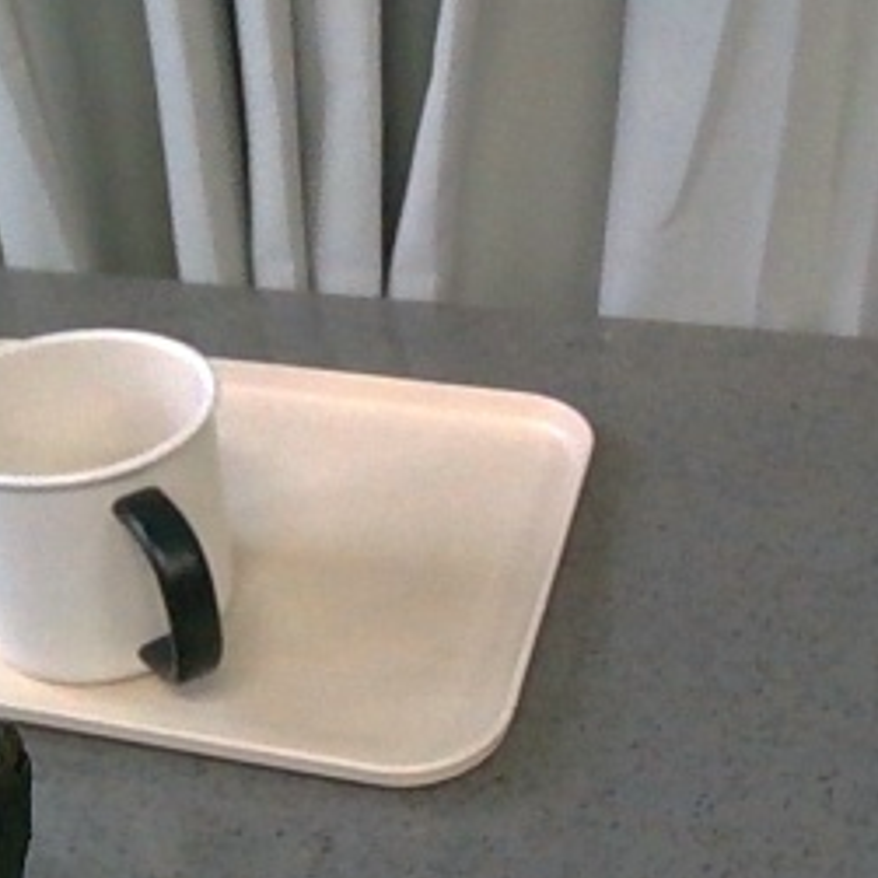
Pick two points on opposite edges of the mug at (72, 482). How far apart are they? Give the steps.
True size ≈ 12.2 cm
Edge pixels: (59, 332), (91, 680)
Size in the image = √((91 - 59)² + (680 - 332)²) = 349 px
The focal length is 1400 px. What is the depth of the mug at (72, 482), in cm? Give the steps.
Depth = focal length · true size / size in the image = 1400 · 12.2 / 349 = 48.9 cm
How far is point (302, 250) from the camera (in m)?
0.720
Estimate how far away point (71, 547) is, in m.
0.431
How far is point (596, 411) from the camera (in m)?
0.623
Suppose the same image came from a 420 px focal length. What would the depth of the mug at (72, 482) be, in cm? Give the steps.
Depth = focal length · true size / size in the image = 420 · 12.2 / 349 = 14.7 cm
